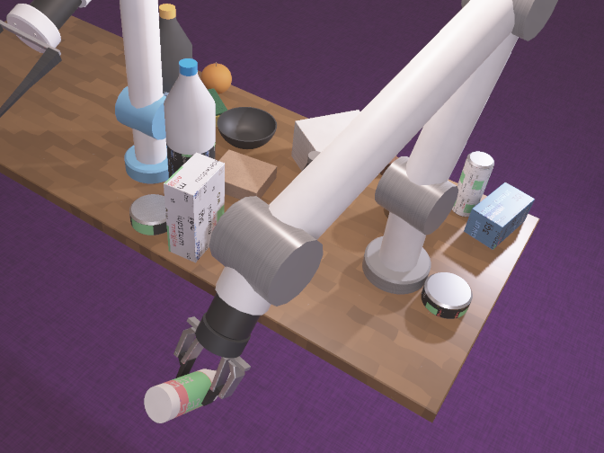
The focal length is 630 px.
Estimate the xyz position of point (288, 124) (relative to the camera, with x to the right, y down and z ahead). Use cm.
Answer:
(-3.3, -23.9, 147.9)

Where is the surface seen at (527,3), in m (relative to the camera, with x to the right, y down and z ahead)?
(0.299, -0.297, 0.841)

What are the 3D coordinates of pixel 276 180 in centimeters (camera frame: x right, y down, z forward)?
(-5.4, -9.7, 132.9)

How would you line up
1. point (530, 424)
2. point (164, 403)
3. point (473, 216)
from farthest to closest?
point (530, 424) > point (473, 216) > point (164, 403)

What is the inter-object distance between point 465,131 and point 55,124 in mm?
910

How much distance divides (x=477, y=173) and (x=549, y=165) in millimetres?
1731

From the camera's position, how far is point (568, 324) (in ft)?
6.975

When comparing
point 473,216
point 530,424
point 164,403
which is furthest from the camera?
point 530,424

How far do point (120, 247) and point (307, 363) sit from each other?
780 mm

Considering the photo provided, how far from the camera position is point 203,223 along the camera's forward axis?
110.7 centimetres

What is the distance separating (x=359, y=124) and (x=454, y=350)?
1.527 ft

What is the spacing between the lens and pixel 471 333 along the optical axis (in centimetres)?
108.4

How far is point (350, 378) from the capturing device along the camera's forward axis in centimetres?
189.4

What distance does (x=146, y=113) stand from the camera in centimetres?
117.6

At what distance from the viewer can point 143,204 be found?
3.894ft

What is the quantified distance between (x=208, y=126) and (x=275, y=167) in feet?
0.794

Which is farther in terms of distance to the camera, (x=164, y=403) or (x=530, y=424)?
(x=530, y=424)

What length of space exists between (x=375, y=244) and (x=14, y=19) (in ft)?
2.260

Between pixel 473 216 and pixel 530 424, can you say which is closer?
pixel 473 216

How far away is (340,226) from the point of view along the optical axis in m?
1.244

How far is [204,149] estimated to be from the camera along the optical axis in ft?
3.674

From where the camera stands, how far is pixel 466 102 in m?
0.934
